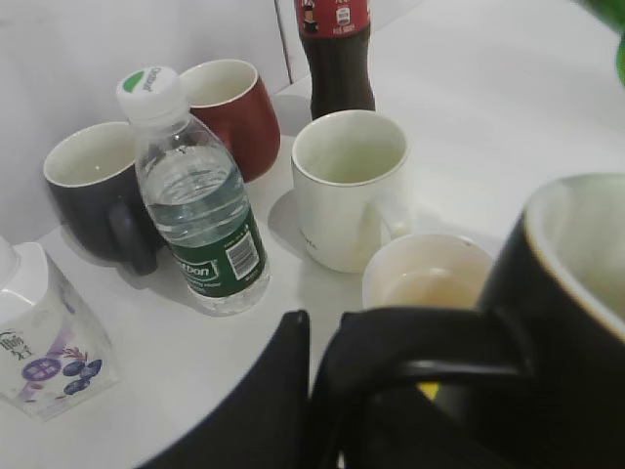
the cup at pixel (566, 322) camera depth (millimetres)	74
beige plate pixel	no beige plate in this image
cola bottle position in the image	(335, 54)
